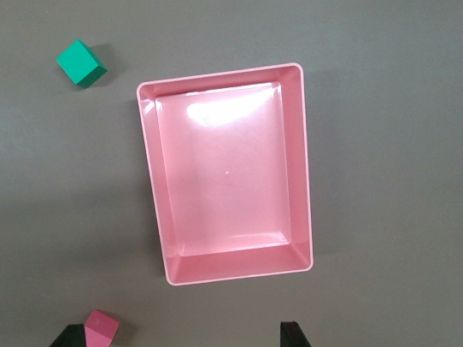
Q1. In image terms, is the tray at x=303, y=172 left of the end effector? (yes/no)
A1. no

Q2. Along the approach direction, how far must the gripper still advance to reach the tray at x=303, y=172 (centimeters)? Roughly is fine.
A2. Around 36 cm to go.

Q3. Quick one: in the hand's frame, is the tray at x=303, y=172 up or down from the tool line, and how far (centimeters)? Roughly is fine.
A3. Shift 7 cm up.

